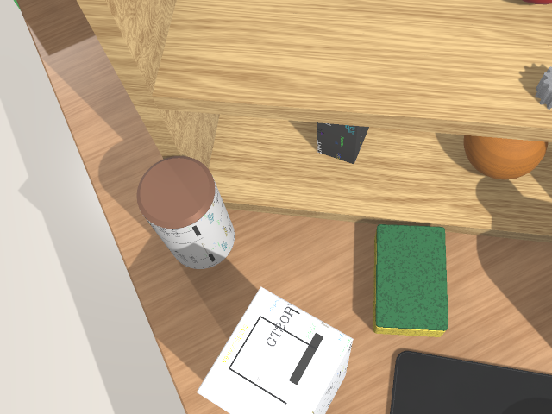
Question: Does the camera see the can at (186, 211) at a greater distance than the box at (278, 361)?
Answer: Yes

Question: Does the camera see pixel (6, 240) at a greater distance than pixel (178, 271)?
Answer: Yes

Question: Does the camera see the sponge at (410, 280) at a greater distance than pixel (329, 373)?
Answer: Yes

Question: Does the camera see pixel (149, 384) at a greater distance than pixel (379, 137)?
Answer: Yes

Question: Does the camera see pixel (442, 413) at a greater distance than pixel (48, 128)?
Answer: No

